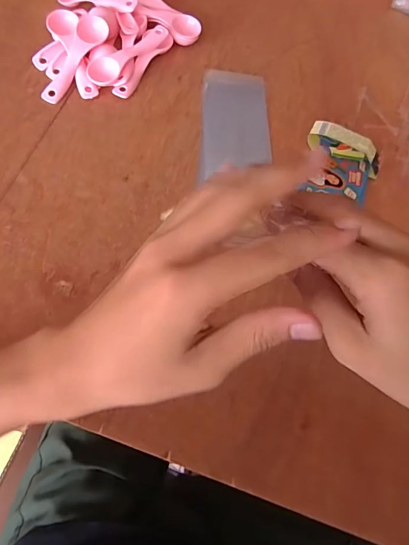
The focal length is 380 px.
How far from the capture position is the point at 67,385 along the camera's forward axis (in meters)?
0.186

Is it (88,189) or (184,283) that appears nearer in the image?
(184,283)

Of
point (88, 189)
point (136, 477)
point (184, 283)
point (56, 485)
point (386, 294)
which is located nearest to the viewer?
point (184, 283)

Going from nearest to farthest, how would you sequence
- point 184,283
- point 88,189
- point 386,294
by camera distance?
point 184,283 → point 386,294 → point 88,189

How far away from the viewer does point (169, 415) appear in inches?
11.95

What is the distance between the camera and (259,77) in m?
0.453

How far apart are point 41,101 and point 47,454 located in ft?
1.400

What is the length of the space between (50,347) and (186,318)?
8.3 cm

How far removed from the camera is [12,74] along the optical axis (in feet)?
1.284

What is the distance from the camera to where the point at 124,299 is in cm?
17.7

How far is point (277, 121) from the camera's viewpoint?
1.429 feet

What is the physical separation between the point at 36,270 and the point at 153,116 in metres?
0.209

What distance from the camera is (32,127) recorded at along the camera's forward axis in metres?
0.368

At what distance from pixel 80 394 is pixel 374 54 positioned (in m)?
0.558

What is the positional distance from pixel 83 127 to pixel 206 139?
0.430ft

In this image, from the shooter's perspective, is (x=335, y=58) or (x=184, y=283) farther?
(x=335, y=58)

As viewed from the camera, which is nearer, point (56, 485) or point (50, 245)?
point (50, 245)

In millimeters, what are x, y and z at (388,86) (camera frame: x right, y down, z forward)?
(231, -237, 488)

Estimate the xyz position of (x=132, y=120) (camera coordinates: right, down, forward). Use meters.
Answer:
(-0.079, -0.165, 0.398)

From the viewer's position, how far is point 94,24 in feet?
1.302

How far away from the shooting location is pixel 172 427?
0.301m

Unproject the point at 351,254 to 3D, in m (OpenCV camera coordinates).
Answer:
(0.071, -0.010, 0.194)

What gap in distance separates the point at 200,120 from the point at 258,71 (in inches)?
4.59
